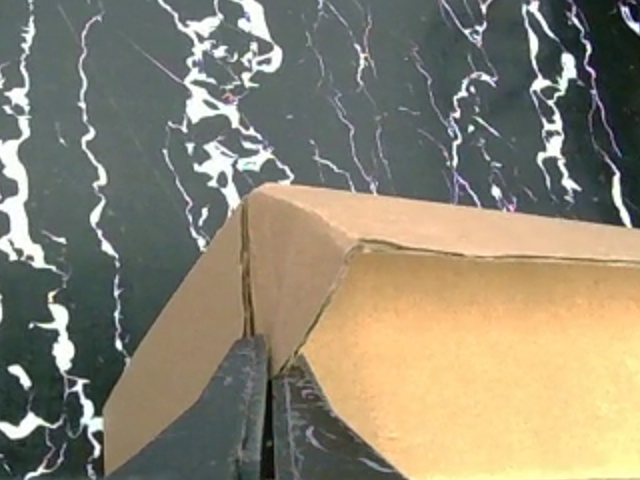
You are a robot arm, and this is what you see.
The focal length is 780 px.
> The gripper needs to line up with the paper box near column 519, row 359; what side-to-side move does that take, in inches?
2.2 in right.
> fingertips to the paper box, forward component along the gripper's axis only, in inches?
0.7 in.
